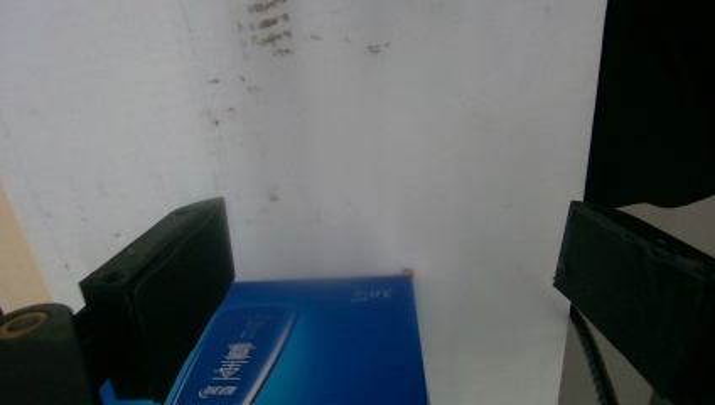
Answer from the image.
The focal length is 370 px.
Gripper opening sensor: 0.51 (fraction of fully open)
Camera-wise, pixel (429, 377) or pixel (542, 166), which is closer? From the camera's viewpoint, the closer of pixel (429, 377) and pixel (542, 166) is pixel (542, 166).
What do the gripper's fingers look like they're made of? They look like they're made of black plastic or rubber.
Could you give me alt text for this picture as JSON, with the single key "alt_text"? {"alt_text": "Two black gripper fingers above a smudged white surface, with a blue printed box near the bottom."}
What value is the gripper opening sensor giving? The gripper opening sensor reads 0.51 as a fraction of fully open.
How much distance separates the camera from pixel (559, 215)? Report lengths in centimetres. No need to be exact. Seen from the camera, pixel (559, 215) lies at a depth of 30 cm.
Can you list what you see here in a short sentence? I can see a blue box with pale lettering, a white surface with dark smudges, two black gripper fingers, a black shape at the upper right and a dark cable.
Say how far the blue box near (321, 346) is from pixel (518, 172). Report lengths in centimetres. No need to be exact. Measured point to point, the blue box near (321, 346) and pixel (518, 172) are 20 cm apart.
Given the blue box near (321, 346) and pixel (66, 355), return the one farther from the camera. Of the blue box near (321, 346) and pixel (66, 355), the more remote from the camera is the blue box near (321, 346).
